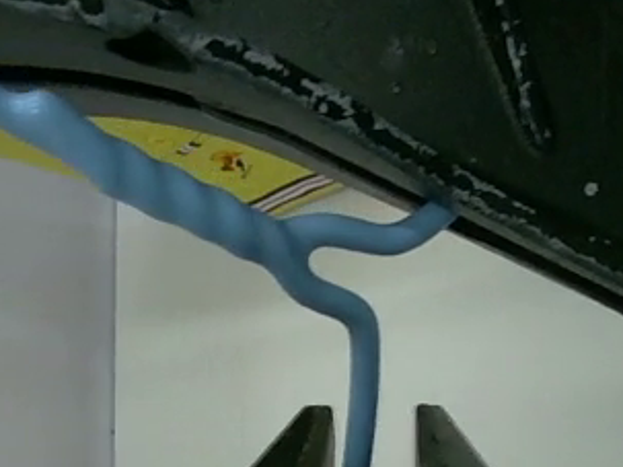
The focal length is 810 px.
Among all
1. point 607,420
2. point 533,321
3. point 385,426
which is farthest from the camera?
point 385,426

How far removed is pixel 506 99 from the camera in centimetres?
9.7

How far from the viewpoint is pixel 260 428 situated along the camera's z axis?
576mm

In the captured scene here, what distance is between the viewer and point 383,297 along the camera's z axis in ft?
1.699

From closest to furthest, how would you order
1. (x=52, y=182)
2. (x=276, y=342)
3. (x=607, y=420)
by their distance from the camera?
(x=607, y=420)
(x=276, y=342)
(x=52, y=182)

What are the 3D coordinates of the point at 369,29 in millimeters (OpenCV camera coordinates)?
(7, -23, 96)

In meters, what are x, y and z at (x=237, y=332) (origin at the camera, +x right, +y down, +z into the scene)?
(-0.056, 0.076, 0.614)

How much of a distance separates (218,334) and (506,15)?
0.550m

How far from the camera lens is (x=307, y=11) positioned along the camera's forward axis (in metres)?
0.095

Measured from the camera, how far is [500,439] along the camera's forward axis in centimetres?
43.8

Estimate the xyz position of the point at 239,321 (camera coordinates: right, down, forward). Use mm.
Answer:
(-54, 68, 614)

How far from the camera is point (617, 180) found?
0.097m

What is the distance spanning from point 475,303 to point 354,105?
1.270ft

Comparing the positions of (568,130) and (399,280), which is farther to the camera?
(399,280)

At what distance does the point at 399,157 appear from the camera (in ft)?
0.318

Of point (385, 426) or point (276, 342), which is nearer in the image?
point (385, 426)

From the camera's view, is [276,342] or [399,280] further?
[276,342]

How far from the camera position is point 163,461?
64.8cm

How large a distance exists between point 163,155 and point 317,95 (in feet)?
1.416

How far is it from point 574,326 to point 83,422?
18.69 inches

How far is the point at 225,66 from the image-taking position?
0.093 meters

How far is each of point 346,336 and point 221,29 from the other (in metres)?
0.452
